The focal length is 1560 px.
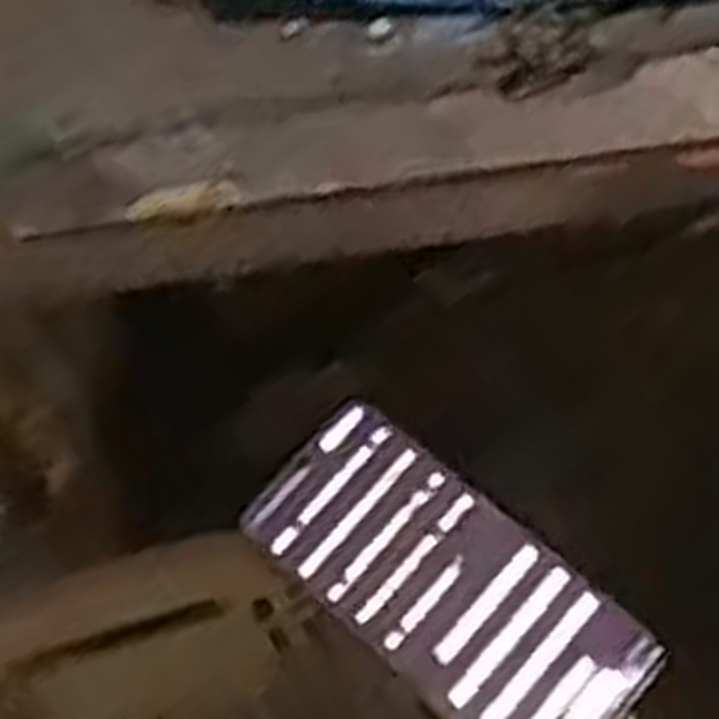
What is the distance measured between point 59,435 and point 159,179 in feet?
1.64

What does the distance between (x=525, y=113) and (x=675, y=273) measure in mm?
486

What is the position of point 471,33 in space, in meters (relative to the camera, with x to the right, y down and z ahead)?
(0.026, -0.075, 0.359)

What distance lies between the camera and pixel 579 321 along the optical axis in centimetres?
84.2

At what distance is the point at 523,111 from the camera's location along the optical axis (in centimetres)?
35.3

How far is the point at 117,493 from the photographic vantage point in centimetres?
84.3

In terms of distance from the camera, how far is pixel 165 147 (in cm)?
36.2

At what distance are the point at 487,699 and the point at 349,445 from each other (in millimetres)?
111

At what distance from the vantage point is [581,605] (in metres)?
0.57

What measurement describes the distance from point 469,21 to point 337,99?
1.41 inches

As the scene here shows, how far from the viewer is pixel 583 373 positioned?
2.780ft

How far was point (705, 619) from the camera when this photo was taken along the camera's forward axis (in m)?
0.83

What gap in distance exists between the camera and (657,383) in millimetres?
838

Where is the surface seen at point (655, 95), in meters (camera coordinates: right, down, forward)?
(0.068, -0.060, 0.353)

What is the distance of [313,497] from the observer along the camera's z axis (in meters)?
0.60

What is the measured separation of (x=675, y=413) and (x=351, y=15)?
509mm

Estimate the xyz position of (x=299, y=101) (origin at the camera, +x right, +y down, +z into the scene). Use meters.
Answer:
(-0.014, -0.060, 0.363)
